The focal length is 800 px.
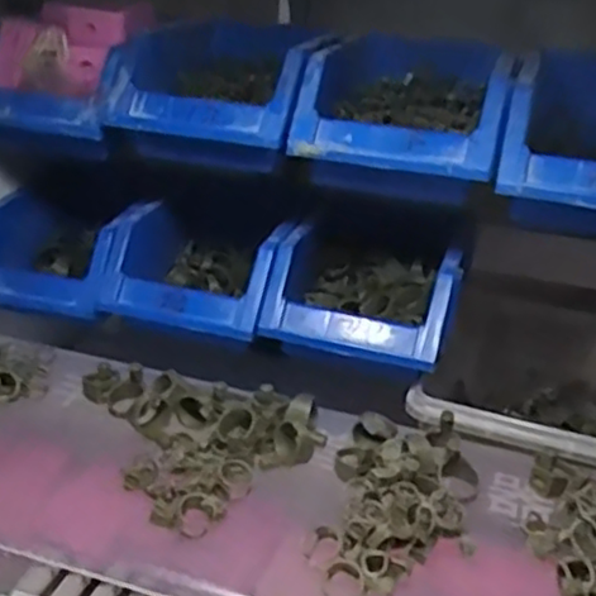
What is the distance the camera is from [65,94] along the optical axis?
542mm

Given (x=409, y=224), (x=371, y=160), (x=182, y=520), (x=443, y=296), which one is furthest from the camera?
(x=409, y=224)

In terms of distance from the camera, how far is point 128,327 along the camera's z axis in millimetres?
812

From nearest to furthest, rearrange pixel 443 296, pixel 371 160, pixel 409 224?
1. pixel 371 160
2. pixel 443 296
3. pixel 409 224

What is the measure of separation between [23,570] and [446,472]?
0.285 m

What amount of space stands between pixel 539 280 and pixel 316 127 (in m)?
0.251

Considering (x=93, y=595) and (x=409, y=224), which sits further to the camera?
(x=409, y=224)

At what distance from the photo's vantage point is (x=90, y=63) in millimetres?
553

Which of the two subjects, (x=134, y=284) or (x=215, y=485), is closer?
(x=215, y=485)

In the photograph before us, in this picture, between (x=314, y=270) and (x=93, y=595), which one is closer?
(x=93, y=595)

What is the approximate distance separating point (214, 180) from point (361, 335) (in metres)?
0.240

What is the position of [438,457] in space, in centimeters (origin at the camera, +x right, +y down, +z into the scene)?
(8.2, 9.3, 47.1)

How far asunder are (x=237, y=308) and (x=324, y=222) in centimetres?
10.3

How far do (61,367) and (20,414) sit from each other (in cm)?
5.7

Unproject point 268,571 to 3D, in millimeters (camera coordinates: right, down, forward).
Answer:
(-19, 176, 518)

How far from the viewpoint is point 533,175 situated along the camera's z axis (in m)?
0.458

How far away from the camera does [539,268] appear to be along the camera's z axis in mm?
644

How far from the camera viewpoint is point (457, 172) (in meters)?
0.462

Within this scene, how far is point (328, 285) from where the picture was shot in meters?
0.618

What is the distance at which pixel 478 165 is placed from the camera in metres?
0.460

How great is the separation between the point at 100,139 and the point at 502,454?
33.0 centimetres

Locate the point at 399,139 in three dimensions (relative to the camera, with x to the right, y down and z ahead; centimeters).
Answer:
(6.0, -9.4, 47.6)

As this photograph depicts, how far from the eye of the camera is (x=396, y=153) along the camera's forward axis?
0.473 metres
